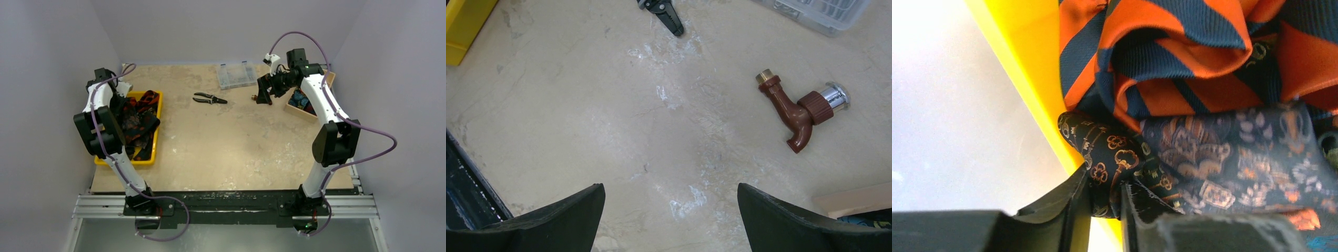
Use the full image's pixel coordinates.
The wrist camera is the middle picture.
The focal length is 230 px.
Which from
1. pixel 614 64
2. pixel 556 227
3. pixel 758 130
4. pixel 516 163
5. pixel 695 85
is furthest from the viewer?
pixel 516 163

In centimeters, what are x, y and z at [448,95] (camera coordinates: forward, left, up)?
(46.2, 46.0, 7.0)

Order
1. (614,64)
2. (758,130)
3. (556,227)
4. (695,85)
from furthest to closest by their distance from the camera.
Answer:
(614,64)
(695,85)
(758,130)
(556,227)

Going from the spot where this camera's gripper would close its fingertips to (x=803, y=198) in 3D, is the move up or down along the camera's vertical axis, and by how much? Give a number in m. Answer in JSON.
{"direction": "down", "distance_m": 0.054}

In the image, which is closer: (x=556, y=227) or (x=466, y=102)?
(x=556, y=227)

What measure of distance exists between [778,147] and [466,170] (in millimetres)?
568

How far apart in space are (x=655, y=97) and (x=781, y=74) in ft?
0.579

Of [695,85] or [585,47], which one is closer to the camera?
[695,85]

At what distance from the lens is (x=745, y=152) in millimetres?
310

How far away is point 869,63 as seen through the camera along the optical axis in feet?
0.889

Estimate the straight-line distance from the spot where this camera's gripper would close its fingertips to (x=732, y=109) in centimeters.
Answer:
19.8

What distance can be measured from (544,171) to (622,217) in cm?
16.5

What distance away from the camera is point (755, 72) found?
30.6 cm

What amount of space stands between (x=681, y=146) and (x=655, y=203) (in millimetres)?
96

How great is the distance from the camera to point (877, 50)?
0.269 meters

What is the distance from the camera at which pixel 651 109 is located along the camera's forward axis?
0.345 m

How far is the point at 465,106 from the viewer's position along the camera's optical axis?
1.476ft

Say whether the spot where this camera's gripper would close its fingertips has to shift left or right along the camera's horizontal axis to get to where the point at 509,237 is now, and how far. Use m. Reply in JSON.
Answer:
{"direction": "left", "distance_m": 0.042}

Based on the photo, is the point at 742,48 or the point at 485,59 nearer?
the point at 742,48

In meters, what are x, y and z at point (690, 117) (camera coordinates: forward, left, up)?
(0.330, -0.025, 0.016)

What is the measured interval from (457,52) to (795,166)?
620 millimetres

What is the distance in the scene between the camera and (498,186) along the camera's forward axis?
427mm

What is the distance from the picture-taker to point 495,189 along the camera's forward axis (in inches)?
16.90

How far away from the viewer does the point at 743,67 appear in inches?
12.22

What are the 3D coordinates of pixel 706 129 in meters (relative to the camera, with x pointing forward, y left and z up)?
(0.324, -0.047, 0.000)

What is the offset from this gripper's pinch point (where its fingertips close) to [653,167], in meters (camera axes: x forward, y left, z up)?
(0.199, 0.027, -0.022)

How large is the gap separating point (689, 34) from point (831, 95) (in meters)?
0.199
